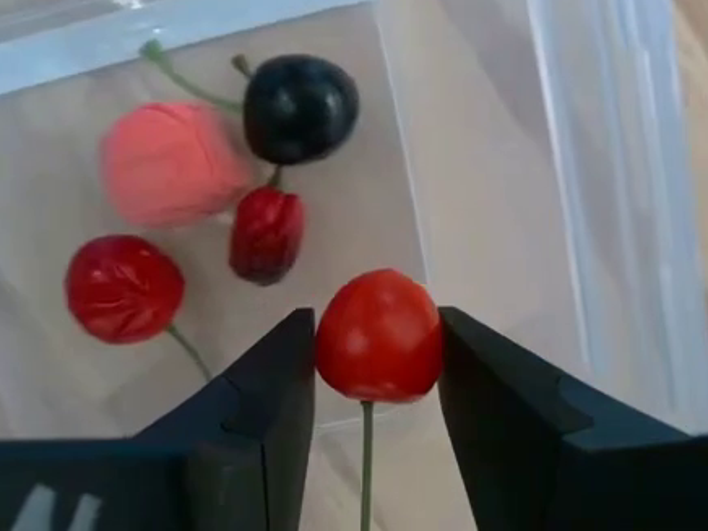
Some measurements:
If you slide a sheet of paper up over the printed photo from its bottom edge, which of the red cherry at <380, 336> or the dark berry at <301, 106> gets hidden first?
Options: the dark berry | the red cherry

the red cherry

In the camera view, does sliding the pink ball at <174, 164> away from the dark berry at <301, 106> mean moving it left or right?
Options: left | right

left

Imagine looking back at the camera from the far side of the scene. Would the red cherry at <380, 336> be on your left or right compared to the pink ball at <174, 164>?
Options: right | left

left

